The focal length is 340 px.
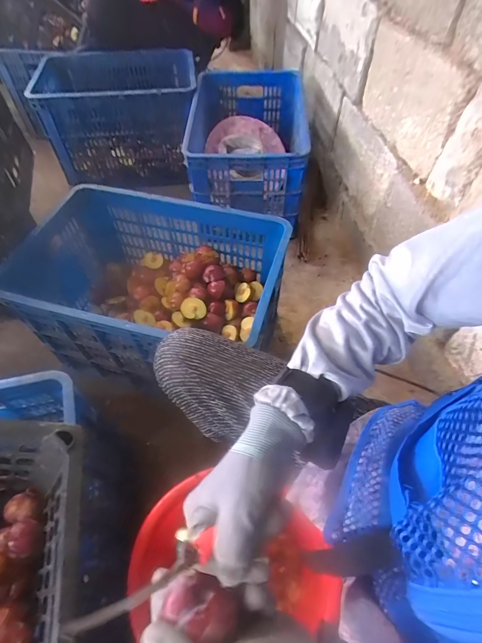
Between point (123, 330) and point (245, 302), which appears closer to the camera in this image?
point (123, 330)

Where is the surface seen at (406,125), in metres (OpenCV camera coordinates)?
(0.360, -0.419, 0.782)

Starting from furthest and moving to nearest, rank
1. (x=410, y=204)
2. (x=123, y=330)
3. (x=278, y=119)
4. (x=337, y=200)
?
(x=278, y=119) → (x=337, y=200) → (x=410, y=204) → (x=123, y=330)

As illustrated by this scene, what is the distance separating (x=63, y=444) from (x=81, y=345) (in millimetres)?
382

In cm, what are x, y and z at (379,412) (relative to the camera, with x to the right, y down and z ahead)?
(17.6, 11.7, 41.5)

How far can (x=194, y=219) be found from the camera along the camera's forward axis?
832 mm

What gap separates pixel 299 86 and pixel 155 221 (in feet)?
2.43

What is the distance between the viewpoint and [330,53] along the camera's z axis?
1133mm

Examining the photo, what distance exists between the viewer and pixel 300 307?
101.7cm

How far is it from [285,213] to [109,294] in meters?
0.60

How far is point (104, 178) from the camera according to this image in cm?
135.4

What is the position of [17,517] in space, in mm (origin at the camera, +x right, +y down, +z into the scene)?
(-342, 301, 481)

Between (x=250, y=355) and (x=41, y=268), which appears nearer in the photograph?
(x=250, y=355)

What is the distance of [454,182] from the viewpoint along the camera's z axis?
64.2 centimetres

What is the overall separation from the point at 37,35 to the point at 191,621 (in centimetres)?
207.5

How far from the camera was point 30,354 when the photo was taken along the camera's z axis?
0.98 meters

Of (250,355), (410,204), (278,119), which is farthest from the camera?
(278,119)

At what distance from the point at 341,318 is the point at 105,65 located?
1554 mm

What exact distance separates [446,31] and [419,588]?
33.18 inches

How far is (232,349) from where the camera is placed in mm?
426

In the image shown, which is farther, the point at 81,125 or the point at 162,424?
the point at 81,125

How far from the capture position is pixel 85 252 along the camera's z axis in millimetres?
928

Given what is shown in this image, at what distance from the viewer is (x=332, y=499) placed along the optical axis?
0.36 meters
